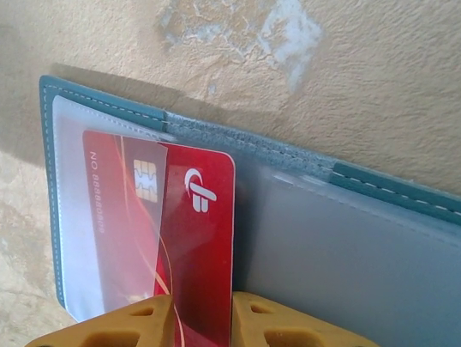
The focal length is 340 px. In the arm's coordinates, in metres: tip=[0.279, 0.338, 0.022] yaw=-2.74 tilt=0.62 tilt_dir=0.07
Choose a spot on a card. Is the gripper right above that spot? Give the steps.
Card: pixel (177, 215)
Where the gripper would land: (203, 308)
Offset right in the picture ≈ -0.006 m
Offset up in the picture ≈ 0.027 m
Picture right, in the arm's axes = (cos(yaw), sin(yaw)) = (cos(-2.74), sin(-2.74)) = (-0.920, -0.391)
Picture up, in the arm's axes = (-sin(yaw), cos(yaw)) = (0.391, -0.920)
Move = offset right × picture right + offset up × picture up = -0.006 × (-0.920, -0.391) + 0.027 × (0.391, -0.920) = (0.016, -0.022) m
New position = tip + move = (0.279, 0.338) + (0.016, -0.022) = (0.295, 0.316) m
Length of the move = √(0.016² + (-0.022)²) = 0.027 m
Lined up (within 0.02 m)? 0.027 ≥ 0.02, so no
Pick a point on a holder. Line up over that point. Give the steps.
Holder: pixel (374, 266)
Where the gripper would land: (203, 308)
Offset right in the picture ≈ 0.039 m
Offset up in the picture ≈ 0.023 m
Picture right, in the arm's axes = (cos(yaw), sin(yaw)) = (cos(-2.74), sin(-2.74)) = (-0.920, -0.391)
Picture up, in the arm's axes = (-sin(yaw), cos(yaw)) = (0.391, -0.920)
Move = offset right × picture right + offset up × picture up = 0.039 × (-0.920, -0.391) + 0.023 × (0.391, -0.920) = (-0.027, -0.036) m
New position = tip + move = (0.279, 0.338) + (-0.027, -0.036) = (0.252, 0.302) m
Length of the move = √((-0.027)² + (-0.036)²) = 0.045 m
Already lined up (within 0.02 m)? 0.045 ≥ 0.02, so no
